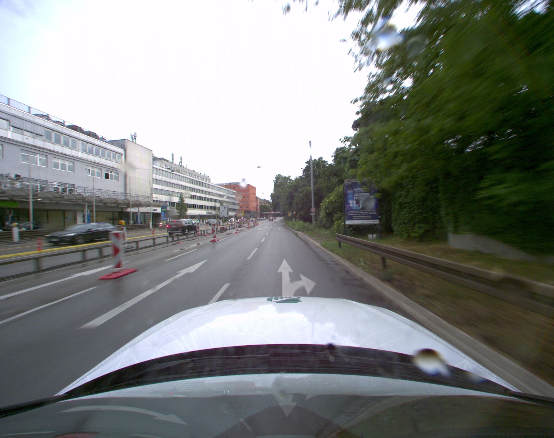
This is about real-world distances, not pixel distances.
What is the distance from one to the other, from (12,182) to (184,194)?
1971 inches

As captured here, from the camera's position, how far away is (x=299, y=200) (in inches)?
1229

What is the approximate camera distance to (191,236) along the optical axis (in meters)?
19.9

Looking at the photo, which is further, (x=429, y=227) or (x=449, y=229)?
(x=429, y=227)

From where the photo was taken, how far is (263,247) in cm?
1099

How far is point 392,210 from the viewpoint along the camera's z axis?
1160 cm

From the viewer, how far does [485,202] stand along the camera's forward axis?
367 cm

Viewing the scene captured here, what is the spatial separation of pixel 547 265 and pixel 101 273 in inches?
420

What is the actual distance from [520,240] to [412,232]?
4950mm

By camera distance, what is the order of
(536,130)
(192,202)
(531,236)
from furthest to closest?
(192,202)
(531,236)
(536,130)

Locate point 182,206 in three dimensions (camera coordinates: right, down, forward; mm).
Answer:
(-31763, -3765, 67169)

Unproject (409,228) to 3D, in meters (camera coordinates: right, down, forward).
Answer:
(6.26, 0.53, 10.08)

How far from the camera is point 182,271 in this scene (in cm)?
614

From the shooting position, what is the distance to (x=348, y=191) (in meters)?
12.2

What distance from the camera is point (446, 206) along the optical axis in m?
7.11

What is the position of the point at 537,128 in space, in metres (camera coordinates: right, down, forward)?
(3.85, -1.31, 3.10)

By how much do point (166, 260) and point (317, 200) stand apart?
27.6m

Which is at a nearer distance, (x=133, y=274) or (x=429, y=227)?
(x=133, y=274)

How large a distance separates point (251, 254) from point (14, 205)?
39.2m

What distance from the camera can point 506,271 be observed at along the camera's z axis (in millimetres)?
4134

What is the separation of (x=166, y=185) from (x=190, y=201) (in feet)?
32.8

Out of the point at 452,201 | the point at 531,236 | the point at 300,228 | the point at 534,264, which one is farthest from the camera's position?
the point at 300,228

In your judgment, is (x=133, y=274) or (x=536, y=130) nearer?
(x=536, y=130)
